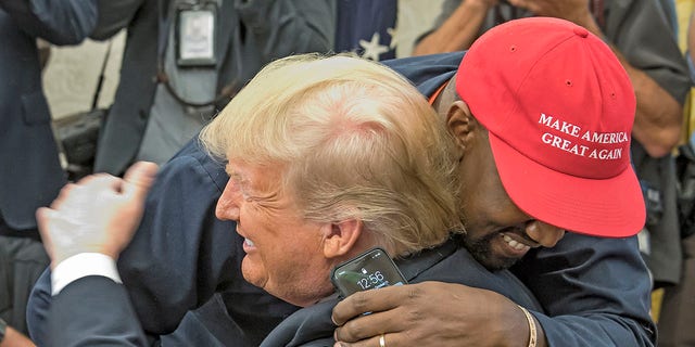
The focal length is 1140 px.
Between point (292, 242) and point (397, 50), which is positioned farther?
point (397, 50)

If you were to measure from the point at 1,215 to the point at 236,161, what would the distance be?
1807 mm

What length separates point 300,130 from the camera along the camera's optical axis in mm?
1767

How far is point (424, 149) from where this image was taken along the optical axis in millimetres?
1773

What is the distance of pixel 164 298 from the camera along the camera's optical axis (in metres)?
1.98

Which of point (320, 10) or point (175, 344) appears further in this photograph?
point (320, 10)

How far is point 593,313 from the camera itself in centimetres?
200

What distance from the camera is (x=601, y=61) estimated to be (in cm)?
181

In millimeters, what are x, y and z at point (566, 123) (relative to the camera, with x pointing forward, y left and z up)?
(1762, -337, 78)

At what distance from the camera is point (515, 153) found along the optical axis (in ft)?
5.89

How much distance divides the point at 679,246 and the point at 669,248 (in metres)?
0.03

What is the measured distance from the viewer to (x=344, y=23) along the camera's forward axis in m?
3.73

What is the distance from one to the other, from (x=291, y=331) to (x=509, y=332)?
0.34 metres

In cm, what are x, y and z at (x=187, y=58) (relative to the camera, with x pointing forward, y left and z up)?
(367, 51, 37)

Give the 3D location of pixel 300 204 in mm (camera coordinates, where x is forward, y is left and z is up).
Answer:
(1789, 74, -48)

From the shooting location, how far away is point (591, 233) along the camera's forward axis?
1.79 metres

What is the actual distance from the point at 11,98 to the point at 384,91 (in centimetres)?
192

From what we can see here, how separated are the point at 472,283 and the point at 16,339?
95cm

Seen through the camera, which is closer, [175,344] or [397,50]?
[175,344]

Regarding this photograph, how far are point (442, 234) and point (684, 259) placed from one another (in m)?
1.87

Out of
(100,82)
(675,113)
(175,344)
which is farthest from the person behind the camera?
(100,82)

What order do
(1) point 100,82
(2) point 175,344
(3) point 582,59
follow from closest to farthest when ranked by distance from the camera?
(3) point 582,59 < (2) point 175,344 < (1) point 100,82

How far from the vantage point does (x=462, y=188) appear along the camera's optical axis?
6.08 ft
